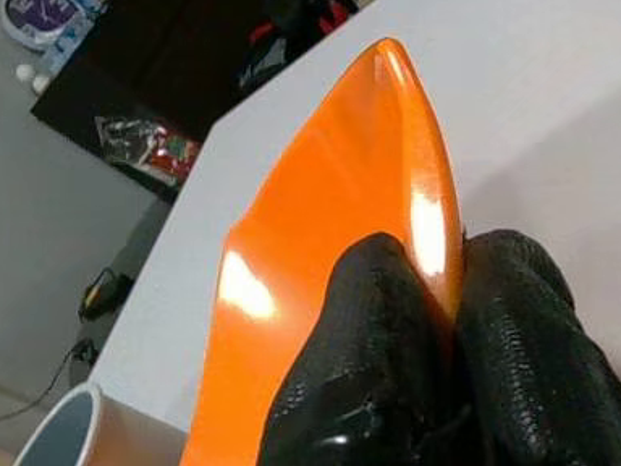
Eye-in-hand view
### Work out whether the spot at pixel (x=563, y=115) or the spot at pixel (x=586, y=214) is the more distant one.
spot at pixel (x=563, y=115)

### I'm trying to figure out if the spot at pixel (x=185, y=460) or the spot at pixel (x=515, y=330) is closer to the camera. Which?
spot at pixel (x=515, y=330)

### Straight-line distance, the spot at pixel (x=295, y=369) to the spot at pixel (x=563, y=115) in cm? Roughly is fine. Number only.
21

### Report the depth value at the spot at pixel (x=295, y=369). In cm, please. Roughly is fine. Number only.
7

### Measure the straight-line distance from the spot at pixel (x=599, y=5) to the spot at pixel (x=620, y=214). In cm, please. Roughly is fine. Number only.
12

